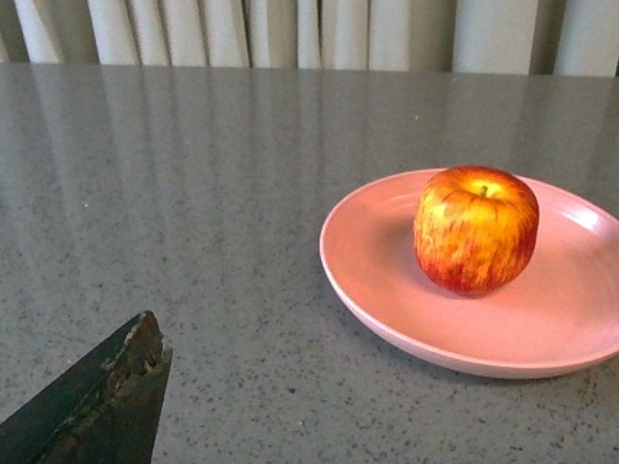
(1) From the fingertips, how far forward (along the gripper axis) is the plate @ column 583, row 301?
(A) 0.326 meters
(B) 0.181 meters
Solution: B
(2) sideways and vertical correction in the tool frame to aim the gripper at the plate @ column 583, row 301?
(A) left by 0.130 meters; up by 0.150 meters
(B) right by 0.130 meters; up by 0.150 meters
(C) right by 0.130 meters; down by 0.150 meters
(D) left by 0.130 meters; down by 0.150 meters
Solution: C
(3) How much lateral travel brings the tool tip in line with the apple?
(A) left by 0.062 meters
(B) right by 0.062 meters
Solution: B
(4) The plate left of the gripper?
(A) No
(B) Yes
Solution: A
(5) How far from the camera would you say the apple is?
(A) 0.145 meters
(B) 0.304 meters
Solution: B
